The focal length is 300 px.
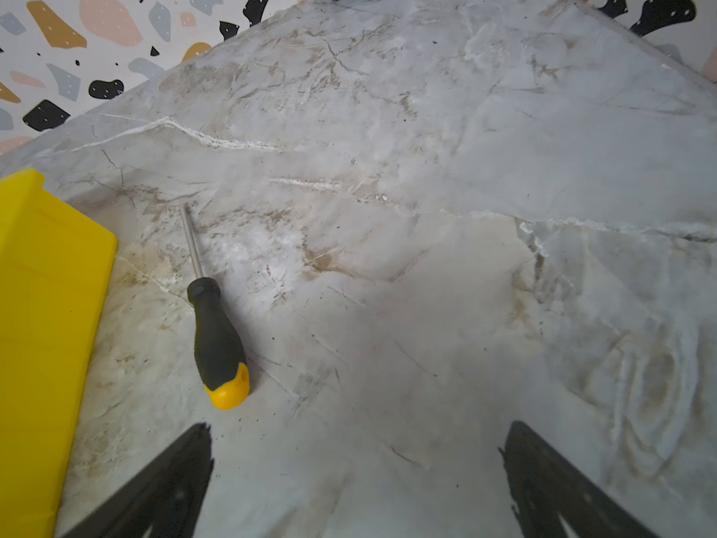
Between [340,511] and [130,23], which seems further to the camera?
[130,23]

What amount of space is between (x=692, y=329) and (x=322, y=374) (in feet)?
0.598

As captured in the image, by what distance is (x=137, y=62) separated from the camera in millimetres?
423

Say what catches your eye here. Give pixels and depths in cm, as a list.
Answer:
- tabletop (447, 279): 18.0 cm
- bin (5, 303): 18.1 cm
- screwdriver (216, 335): 18.3 cm

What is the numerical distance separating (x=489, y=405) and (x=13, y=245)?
29.8cm

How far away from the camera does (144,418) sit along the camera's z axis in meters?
0.194

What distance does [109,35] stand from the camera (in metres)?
0.392

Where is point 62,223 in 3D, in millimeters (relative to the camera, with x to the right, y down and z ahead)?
(-225, -32, 228)

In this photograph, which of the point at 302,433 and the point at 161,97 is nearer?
the point at 302,433

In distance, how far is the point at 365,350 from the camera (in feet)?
0.574

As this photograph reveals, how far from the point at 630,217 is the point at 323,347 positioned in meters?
0.188

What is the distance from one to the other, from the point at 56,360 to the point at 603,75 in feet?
1.380

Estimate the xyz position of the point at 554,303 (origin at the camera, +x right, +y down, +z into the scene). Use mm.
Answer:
(104, 17, 159)

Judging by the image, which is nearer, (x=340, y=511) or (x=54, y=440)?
(x=340, y=511)

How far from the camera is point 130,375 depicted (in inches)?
8.30

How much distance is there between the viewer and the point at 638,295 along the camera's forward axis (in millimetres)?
151

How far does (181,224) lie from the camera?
0.264m

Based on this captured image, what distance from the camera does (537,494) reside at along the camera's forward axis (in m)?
0.079
